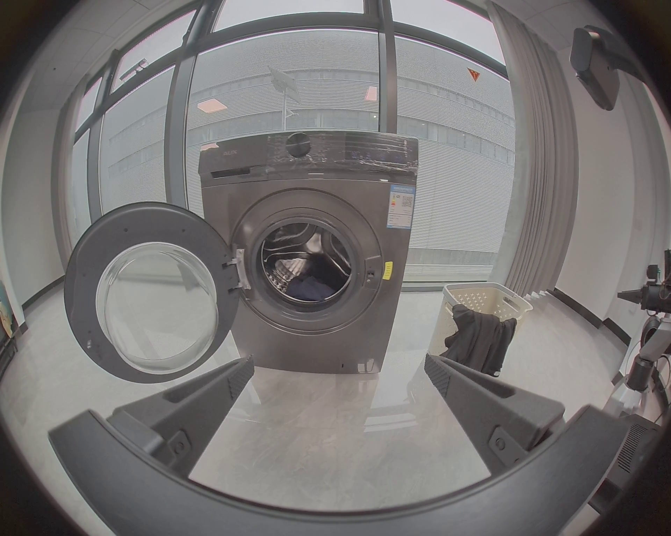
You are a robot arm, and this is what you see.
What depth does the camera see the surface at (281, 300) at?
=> ~59.3 cm
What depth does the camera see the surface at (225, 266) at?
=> ~44.5 cm
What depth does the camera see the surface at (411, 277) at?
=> ~139.8 cm
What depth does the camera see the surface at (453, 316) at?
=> ~53.4 cm
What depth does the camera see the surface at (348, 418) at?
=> ~51.1 cm
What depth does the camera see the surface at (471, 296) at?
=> ~73.0 cm
